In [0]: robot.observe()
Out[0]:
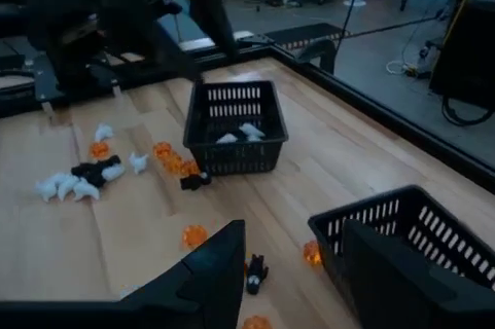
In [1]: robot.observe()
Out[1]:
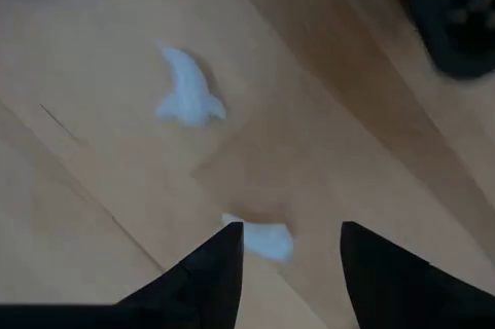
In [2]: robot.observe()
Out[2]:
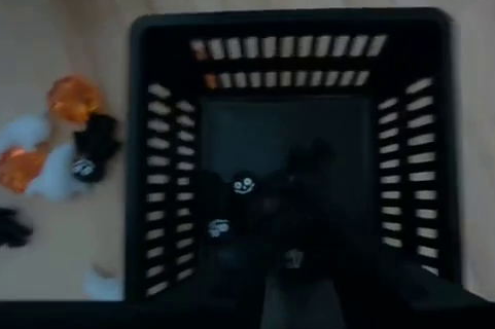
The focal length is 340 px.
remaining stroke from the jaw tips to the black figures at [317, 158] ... 6 cm
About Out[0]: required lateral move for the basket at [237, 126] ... Left
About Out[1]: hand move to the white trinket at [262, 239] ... 1 cm left, 2 cm down, 3 cm forward
